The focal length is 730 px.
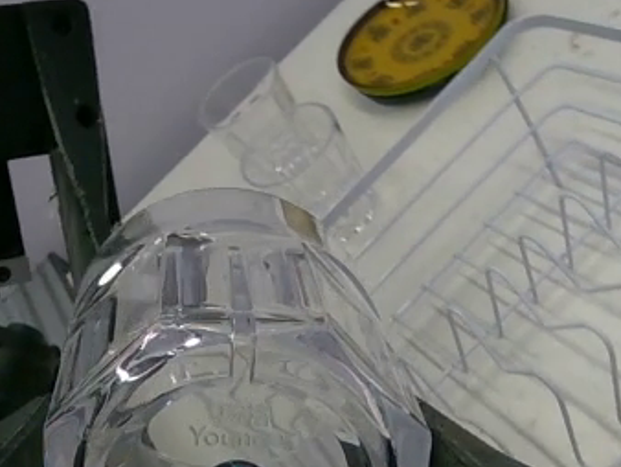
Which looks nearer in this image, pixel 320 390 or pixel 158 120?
pixel 320 390

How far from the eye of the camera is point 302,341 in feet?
0.37

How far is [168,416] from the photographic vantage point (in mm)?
110

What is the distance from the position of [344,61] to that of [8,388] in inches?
16.57

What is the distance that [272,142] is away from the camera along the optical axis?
0.68 m

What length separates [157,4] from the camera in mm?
762

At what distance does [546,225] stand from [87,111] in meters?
0.36

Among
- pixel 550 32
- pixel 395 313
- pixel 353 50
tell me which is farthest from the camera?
pixel 353 50

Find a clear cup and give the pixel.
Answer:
(239, 436)

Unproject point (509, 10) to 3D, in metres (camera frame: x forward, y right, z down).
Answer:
(0.660, 0.170, -0.191)

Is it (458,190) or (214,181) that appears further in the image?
(214,181)

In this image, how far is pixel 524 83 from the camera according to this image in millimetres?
597

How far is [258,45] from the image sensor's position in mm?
844

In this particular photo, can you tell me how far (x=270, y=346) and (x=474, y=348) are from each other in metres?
0.38

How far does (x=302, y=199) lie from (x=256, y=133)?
0.327 ft

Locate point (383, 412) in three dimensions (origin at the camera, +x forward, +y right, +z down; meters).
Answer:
(0.117, 0.012, 0.029)

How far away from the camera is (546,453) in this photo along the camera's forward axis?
40.7cm

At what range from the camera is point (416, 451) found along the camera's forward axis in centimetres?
11.9
